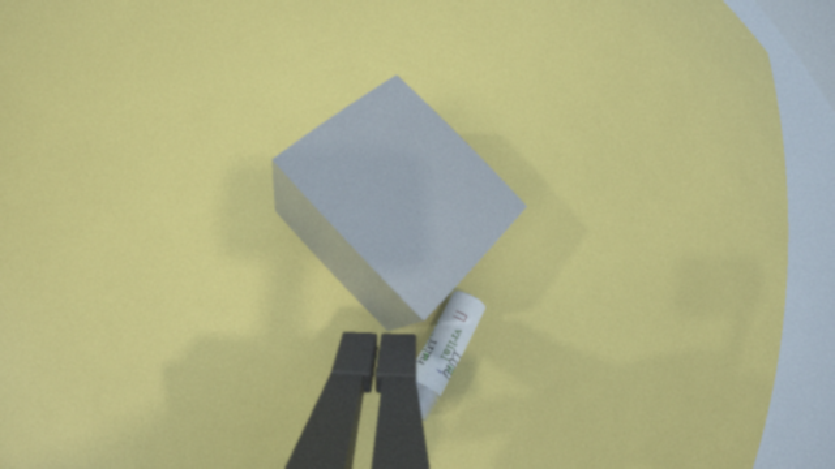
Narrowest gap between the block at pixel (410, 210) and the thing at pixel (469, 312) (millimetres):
7 millimeters
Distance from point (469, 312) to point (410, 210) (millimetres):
51 millimeters
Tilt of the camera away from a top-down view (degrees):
24°
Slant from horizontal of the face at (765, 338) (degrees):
0°
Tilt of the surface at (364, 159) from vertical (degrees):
90°
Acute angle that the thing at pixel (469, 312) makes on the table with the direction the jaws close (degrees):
61°
